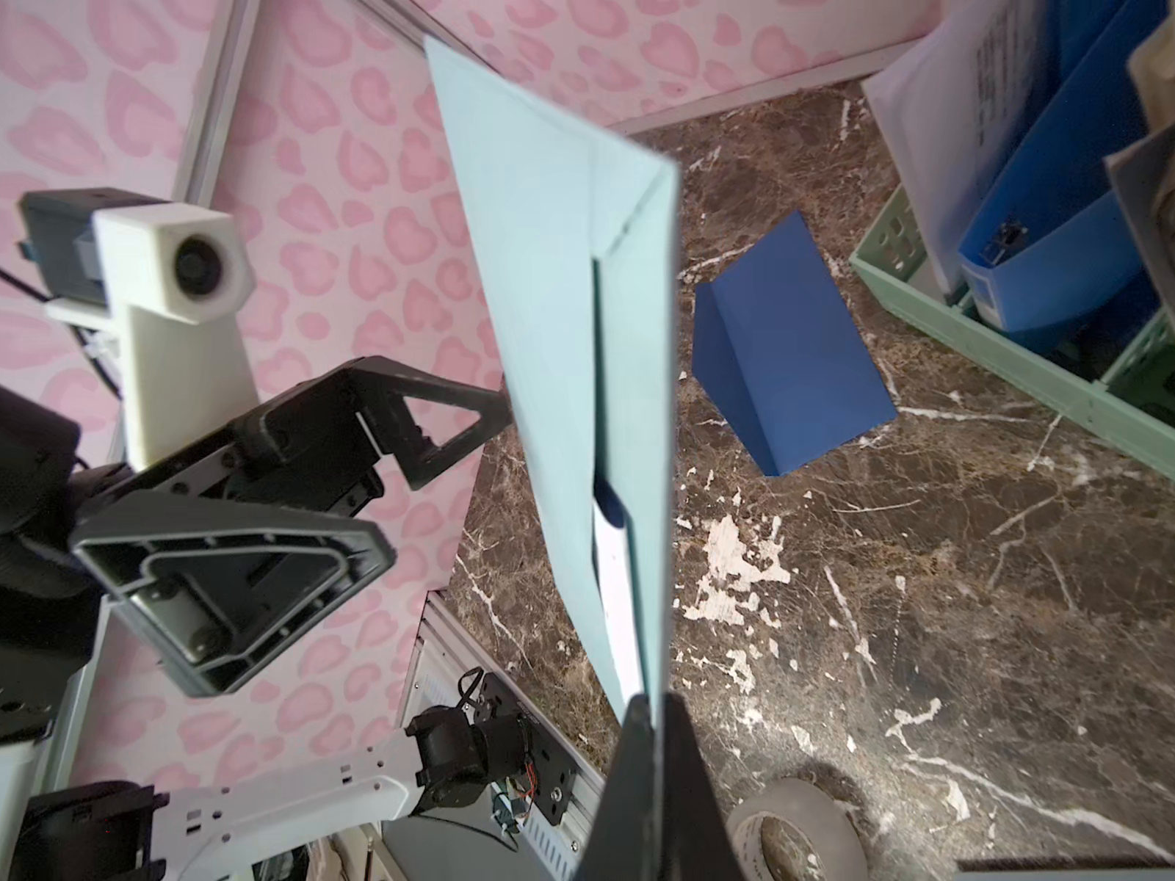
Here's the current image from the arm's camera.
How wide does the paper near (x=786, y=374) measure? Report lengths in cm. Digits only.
14.1
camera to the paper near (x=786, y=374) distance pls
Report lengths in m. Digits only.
0.463
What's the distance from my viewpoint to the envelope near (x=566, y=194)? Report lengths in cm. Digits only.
7.5
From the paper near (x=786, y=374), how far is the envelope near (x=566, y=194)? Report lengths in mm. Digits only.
413
